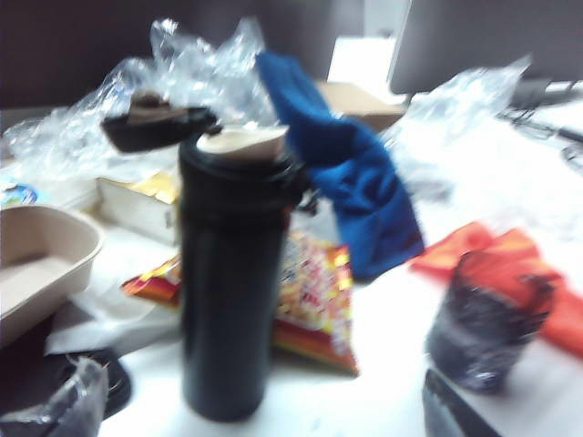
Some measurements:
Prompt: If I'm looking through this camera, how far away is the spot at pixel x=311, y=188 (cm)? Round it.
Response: 22 centimeters.

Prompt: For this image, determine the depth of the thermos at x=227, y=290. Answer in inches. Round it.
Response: 9 inches.

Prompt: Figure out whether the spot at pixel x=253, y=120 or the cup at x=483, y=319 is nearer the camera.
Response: The cup at x=483, y=319.

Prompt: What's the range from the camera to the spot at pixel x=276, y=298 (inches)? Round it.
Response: 10 inches.

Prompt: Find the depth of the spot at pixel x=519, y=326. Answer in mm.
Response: 306 millimeters.

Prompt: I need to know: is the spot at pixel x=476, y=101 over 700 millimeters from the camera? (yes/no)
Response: No.

